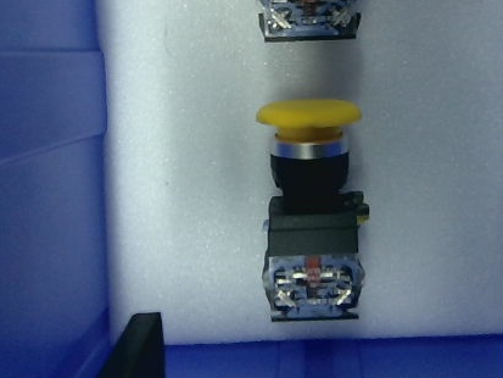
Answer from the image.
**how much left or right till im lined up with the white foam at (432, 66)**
right by 4.1 centimetres

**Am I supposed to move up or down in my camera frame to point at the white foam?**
up

